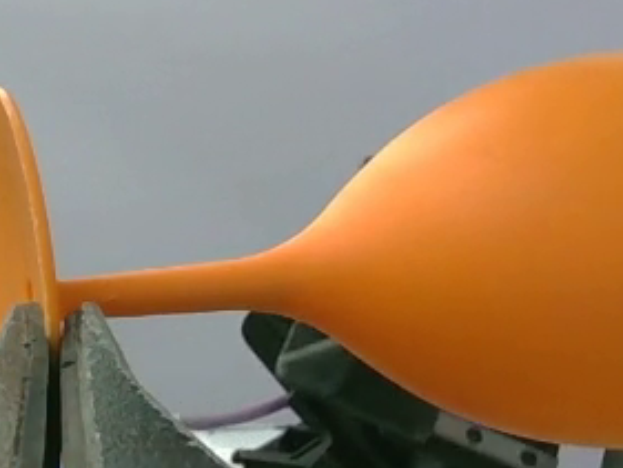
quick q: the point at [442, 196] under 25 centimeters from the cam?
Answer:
Yes.
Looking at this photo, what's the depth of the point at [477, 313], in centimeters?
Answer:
Around 17.2 centimeters.
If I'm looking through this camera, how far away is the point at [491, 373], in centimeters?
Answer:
Roughly 17.5 centimeters.
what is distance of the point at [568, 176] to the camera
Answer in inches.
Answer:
Close to 6.8 inches.
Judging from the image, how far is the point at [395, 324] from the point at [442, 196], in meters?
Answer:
Around 0.024 meters.
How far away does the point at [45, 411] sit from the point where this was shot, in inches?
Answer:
3.9 inches.
